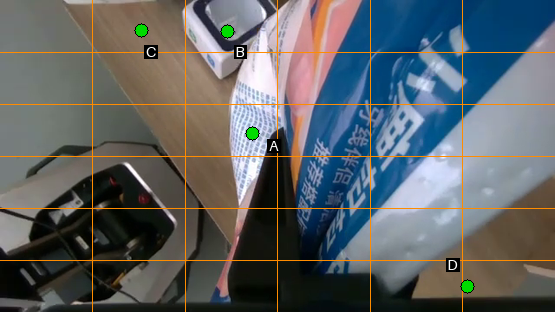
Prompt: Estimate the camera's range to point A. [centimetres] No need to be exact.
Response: Maybe 13cm.

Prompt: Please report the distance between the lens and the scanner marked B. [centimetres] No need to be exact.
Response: The camera is 36cm from the scanner marked B.

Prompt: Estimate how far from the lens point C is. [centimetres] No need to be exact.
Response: Approximately 41cm.

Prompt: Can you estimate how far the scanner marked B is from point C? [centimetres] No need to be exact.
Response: Close to 14cm.

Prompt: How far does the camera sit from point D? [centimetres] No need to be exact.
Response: Looks like 40cm.

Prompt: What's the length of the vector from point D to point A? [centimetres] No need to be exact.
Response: Around 44cm.

